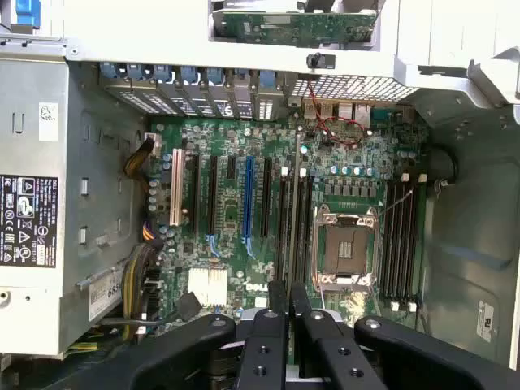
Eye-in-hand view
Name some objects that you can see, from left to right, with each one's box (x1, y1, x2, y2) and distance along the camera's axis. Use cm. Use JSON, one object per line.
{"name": "blue plastic part", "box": [100, 63, 119, 78], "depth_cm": 24.2}
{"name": "black yellow cable bundle", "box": [123, 243, 157, 341], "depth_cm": 29.1}
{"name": "black yellow cable bundle", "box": [124, 138, 154, 193], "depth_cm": 29.8}
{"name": "blue plastic part", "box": [127, 63, 147, 80], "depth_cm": 24.3}
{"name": "green computer motherboard", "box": [147, 106, 428, 326], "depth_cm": 36.9}
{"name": "green circuit board", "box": [149, 108, 428, 326], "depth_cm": 35.6}
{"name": "blue plastic part", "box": [154, 65, 173, 83], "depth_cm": 24.3}
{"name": "blue plastic part", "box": [181, 66, 198, 84], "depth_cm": 24.3}
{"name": "white heat sink", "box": [188, 268, 228, 306], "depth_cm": 36.3}
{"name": "blue plastic part", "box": [206, 235, 221, 258], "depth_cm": 35.5}
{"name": "blue plastic part", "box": [207, 67, 223, 85], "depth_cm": 24.2}
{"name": "green circuit board", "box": [214, 11, 377, 47], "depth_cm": 33.0}
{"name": "blue plastic part", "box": [235, 68, 248, 79], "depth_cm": 25.1}
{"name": "blue plastic part", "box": [242, 156, 255, 240], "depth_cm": 36.0}
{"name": "blue plastic part", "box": [259, 71, 275, 88], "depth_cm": 24.4}
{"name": "red wire", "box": [307, 81, 366, 149], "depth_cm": 36.3}

